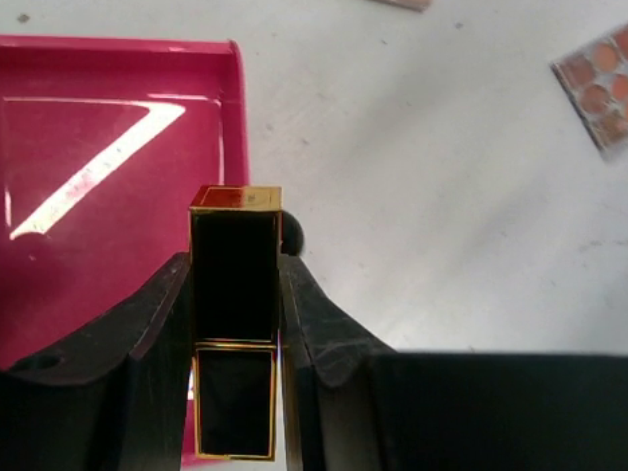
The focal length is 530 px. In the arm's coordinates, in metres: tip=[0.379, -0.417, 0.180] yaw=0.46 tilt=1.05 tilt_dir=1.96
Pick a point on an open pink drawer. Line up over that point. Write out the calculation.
Open pink drawer: at (79, 46)
Spot straight below the gripper: (238, 267)
Gap right in the image ≈ -0.060 m
Gap up in the image ≈ 0.089 m
Image right, in the arm's axes = (cos(yaw), sin(yaw)) = (cos(0.46), sin(0.46)) = (0.896, 0.444)
Image up, in the arm's axes = (-sin(yaw), cos(yaw)) = (-0.444, 0.896)
Move = gap right · image right + gap up · image up = -0.060 · (0.896, 0.444) + 0.089 · (-0.444, 0.896) = (-0.093, 0.053) m
Goal = tip + move = (0.379, -0.417) + (-0.093, 0.053) = (0.286, -0.364) m
Distance to move = √((-0.093)² + 0.053²) = 0.107 m
Lined up to begin with (within 0.02 m)? 0.107 ≥ 0.02, so no
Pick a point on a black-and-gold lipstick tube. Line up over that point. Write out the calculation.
Black-and-gold lipstick tube: at (235, 243)
Spot straight below the gripper: (238, 267)
Gap right in the image ≈ -0.002 m
Gap up in the image ≈ 0.004 m
Image right, in the arm's axes = (cos(yaw), sin(yaw)) = (cos(0.46), sin(0.46)) = (0.896, 0.444)
Image up, in the arm's axes = (-sin(yaw), cos(yaw)) = (-0.444, 0.896)
Move = gap right · image right + gap up · image up = -0.002 · (0.896, 0.444) + 0.004 · (-0.444, 0.896) = (-0.004, 0.003) m
Goal = tip + move = (0.379, -0.417) + (-0.004, 0.003) = (0.375, -0.414) m
Distance to move = √((-0.004)² + 0.003²) = 0.005 m
Lined up to begin with (within 0.02 m)? 0.005 < 0.02, so yes
